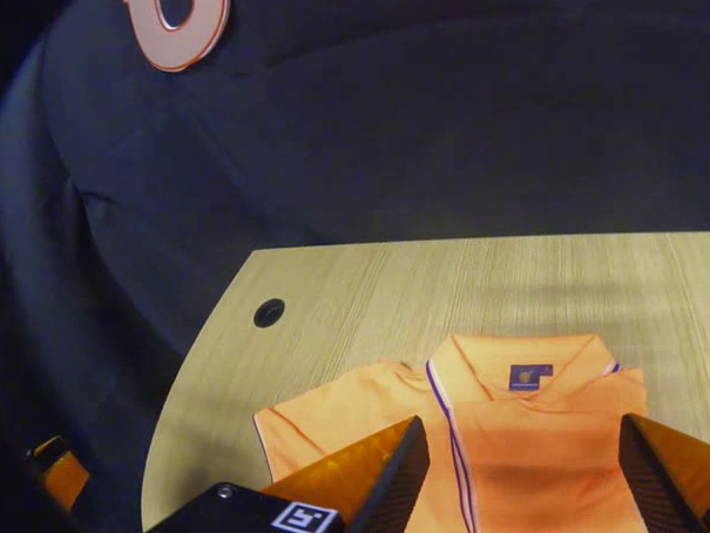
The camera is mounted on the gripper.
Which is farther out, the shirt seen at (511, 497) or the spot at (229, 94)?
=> spot at (229, 94)
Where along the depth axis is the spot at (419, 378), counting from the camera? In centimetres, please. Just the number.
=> 34.5
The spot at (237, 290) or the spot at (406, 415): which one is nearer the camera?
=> spot at (406, 415)
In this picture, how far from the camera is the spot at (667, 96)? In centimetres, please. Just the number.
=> 20.6
